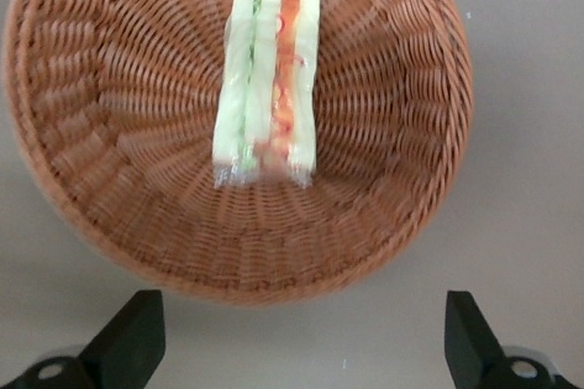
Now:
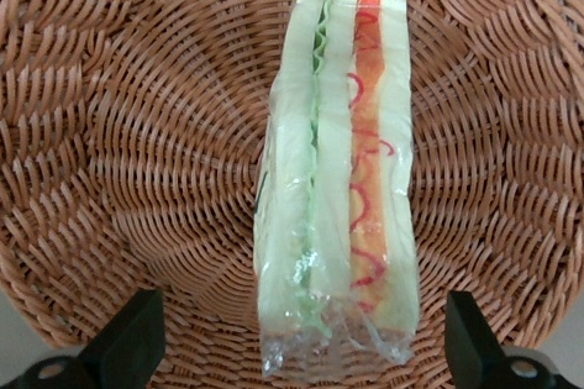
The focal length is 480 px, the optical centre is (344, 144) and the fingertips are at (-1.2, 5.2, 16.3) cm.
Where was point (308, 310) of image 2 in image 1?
[242, 148]
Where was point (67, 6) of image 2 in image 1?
out of view
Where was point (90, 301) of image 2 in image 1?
[102, 199]
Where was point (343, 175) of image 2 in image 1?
[269, 76]
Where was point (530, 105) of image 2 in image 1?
[413, 41]
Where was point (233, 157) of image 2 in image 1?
[205, 88]
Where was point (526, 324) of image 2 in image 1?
[418, 202]
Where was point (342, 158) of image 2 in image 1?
[269, 66]
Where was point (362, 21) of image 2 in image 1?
out of view
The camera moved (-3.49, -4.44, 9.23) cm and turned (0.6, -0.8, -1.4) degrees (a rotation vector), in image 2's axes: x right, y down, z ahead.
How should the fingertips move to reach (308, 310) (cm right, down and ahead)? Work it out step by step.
In image 1: (242, 148)
Lens distortion: small
Corrected for the turn = (242, 148) rotated by (-0.6, 0.8, 1.4) degrees = (249, 151)
Shift in y = 151 - 310 = -159 px
Pixels from centre = 151 - 144 = 7 px
Depth = (focal length * move down - pixels from centre * move ahead) / shift = (480 * (-4.44) - 7 * 9.23) / (-159) = (-2131.2 - 64.61) / (-159) = -2195.81 / (-159) = 13.8 cm
Right of the camera = (x - centre x) * depth / focal length = (308 - 344) * 13.8 / 480 = -1.0 cm
Down from the camera = (y - centre y) * depth / focal length = (310 - 144) * 13.8 / 480 = 4.8 cm
Offset = (right, down, depth) - fingertips = (-1.0, 4.8, 13.8) - (-1.2, 5.2, 16.3) = (0.2, -0.4, -2.5) cm
Between the fingers? yes
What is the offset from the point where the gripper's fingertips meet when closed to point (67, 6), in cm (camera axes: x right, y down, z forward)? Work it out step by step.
In image 1: out of view, so can't triangulate
Estimated depth ≈ 20.4 cm
Right of the camera = (x - centre x) * depth / focal length = (67 - 344) * 20.4 / 480 = -11.8 cm
Down from the camera = (y - centre y) * depth / focal length = (6 - 144) * 20.4 / 480 = -5.9 cm
Offset = (right, down, depth) - fingertips = (-11.8, -5.9, 20.4) - (-1.2, 5.2, 16.3) = (-10.6, -11.1, 4.1) cm
Between the fingers? no
